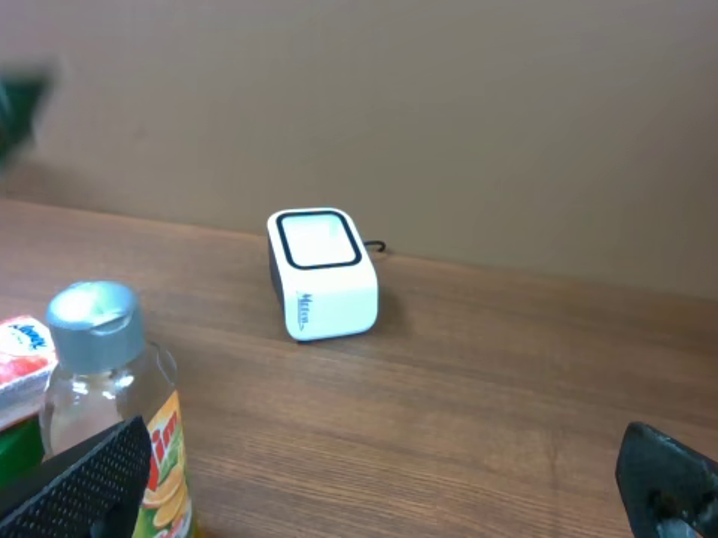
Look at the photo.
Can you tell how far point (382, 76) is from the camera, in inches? 21.9
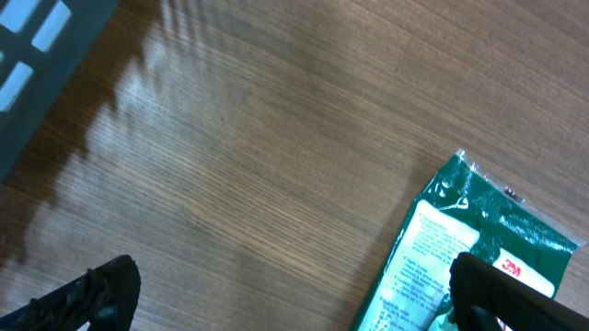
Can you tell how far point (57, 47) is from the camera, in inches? 6.7
